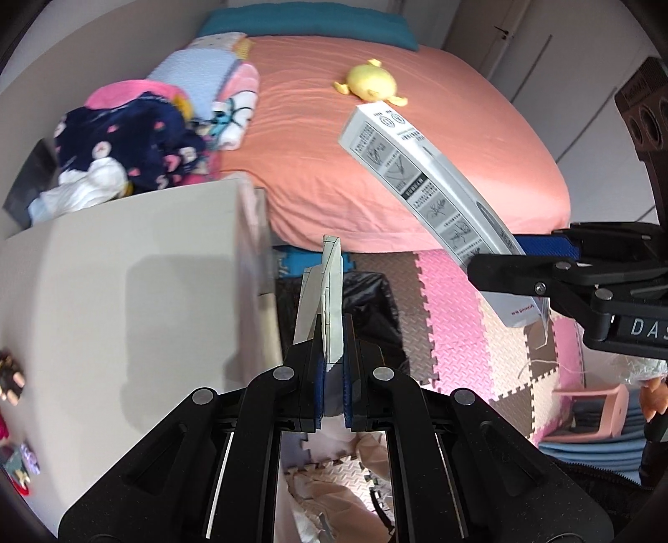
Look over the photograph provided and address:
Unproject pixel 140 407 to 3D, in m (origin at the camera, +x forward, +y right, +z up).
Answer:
(0.127, -0.141, -0.101)

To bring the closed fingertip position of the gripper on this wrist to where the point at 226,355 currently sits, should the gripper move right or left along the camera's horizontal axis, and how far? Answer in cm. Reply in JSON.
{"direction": "left", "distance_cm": 7.1}

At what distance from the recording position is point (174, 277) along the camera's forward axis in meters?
0.167

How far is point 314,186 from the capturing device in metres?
0.597

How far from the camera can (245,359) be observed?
0.163 meters

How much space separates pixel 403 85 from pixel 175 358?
1.121 metres

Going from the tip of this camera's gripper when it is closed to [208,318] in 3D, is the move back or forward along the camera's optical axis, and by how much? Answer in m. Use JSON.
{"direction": "forward", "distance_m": 0.029}

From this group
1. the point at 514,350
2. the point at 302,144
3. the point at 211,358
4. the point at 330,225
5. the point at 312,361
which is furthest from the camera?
the point at 514,350

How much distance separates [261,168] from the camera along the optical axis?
54.9 centimetres

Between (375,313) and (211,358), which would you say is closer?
(211,358)

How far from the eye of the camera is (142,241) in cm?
17.4

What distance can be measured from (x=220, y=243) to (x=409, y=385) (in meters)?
0.163

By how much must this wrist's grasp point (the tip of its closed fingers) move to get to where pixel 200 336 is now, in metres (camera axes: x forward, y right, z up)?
(0.024, -0.091, -0.011)

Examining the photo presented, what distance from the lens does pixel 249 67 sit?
62.3 cm

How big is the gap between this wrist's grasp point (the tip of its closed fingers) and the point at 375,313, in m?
0.609

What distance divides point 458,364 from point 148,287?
3.222 ft

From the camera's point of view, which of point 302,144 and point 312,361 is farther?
point 302,144

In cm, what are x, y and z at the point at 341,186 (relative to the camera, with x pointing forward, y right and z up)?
(60.6, 1.7, 20.1)

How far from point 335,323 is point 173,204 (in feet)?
0.597

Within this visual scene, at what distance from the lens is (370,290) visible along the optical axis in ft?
2.335

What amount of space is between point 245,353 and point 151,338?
74mm

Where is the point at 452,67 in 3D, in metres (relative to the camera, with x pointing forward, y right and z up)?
(1.098, 0.724, 1.234)

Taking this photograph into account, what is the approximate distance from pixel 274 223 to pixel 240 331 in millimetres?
559

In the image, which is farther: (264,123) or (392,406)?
(264,123)

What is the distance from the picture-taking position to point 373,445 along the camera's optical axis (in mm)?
680

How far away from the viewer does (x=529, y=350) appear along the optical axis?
2.969 feet

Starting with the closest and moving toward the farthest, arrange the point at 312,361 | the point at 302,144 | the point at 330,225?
the point at 312,361 < the point at 302,144 < the point at 330,225
